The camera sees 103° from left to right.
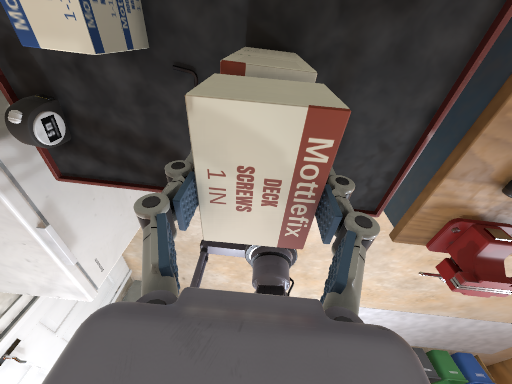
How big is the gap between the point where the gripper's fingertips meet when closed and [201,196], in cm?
4.3

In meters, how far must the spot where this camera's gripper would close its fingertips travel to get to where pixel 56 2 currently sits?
0.23

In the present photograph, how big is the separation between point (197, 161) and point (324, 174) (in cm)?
6.5

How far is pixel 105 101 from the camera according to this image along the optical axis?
33.0cm

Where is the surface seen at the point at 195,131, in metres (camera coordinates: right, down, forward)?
(-0.028, -0.028, 0.094)

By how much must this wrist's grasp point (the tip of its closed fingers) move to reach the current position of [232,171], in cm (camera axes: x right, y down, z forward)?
(-1.5, 0.1, -3.3)

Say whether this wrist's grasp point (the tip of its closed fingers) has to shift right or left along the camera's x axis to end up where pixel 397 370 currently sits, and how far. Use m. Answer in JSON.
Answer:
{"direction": "right", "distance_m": 0.025}

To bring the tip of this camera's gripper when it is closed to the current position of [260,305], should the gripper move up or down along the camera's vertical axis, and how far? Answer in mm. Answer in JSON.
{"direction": "down", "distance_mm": 41}

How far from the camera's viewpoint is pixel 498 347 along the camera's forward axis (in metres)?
3.28

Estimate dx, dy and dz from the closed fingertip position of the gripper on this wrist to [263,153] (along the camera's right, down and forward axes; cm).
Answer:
(0.1, -0.7, -4.1)

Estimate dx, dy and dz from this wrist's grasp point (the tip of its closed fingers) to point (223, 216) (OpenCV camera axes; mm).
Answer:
(-23, 27, -13)

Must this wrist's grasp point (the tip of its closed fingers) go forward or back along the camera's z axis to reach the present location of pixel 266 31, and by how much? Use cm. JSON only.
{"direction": "forward", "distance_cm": 12.4}

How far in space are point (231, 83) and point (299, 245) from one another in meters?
0.11

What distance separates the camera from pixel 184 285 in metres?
2.66

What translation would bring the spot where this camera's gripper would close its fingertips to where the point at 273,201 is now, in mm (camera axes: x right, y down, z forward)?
(7, 17, -22)

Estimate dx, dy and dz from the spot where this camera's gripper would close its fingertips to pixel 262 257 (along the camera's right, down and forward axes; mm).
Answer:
(17, 205, 464)

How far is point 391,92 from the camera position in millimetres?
298

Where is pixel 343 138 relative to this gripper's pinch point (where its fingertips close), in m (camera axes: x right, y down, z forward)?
(0.144, -0.078, 0.205)

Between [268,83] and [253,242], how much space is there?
0.10 metres

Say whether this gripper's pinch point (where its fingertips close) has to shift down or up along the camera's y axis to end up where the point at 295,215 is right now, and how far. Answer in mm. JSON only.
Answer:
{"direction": "down", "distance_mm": 26}
